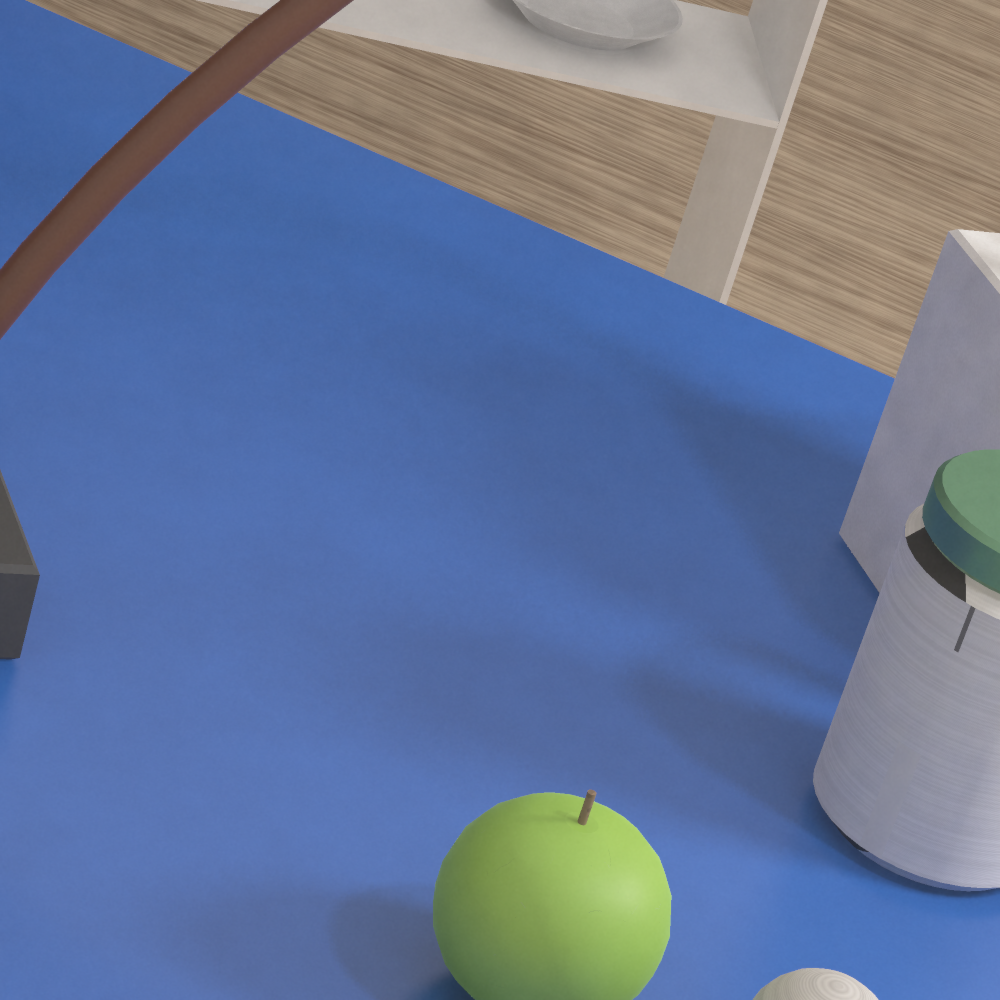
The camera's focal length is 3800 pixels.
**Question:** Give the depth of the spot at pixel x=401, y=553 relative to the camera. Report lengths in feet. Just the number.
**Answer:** 4.1

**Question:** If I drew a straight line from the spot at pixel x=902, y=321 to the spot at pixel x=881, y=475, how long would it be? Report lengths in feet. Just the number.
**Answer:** 6.6

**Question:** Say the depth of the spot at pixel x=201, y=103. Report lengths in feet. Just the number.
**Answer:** 3.6

